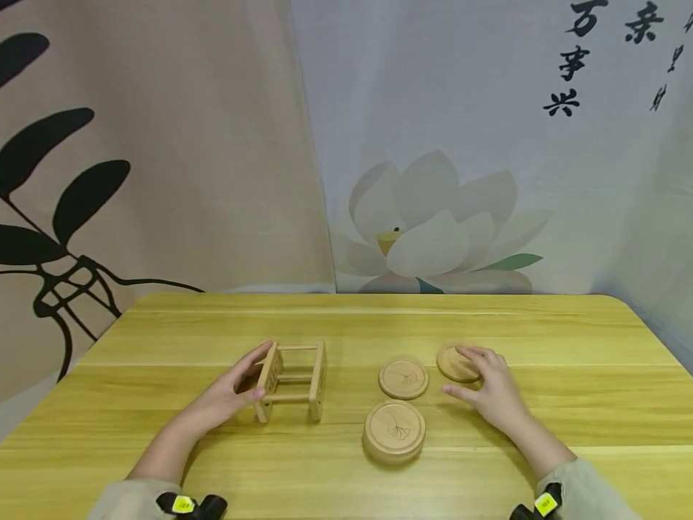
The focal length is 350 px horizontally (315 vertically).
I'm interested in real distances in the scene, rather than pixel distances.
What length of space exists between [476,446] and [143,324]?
0.595 metres

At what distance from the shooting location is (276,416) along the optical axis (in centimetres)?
49.8

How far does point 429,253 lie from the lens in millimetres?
653

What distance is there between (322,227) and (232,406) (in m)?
0.326

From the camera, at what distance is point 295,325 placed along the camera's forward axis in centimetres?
65.1

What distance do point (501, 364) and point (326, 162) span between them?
0.423m

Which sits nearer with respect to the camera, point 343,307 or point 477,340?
point 477,340

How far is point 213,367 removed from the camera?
23.30 inches

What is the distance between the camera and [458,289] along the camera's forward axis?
70.2 cm

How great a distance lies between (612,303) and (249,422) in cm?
69.8

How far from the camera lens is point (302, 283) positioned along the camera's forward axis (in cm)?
71.1

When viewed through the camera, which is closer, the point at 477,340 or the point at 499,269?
the point at 477,340

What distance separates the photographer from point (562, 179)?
0.532m

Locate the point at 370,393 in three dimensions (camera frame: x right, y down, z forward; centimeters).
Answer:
(3.6, 22.0, 51.4)

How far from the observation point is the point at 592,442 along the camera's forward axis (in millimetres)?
414

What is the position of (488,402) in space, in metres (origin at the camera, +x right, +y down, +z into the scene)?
(0.186, 0.207, 0.434)

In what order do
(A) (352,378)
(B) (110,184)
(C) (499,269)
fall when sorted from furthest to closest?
(C) (499,269)
(B) (110,184)
(A) (352,378)

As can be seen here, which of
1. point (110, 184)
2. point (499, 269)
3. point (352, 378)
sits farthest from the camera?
point (499, 269)

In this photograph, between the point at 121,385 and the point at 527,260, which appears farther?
the point at 527,260

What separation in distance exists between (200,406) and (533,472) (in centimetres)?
41.0

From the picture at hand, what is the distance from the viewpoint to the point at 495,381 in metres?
0.441

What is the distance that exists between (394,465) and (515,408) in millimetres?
170

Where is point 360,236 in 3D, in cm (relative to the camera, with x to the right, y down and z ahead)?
(2.7, -4.8, 63.7)
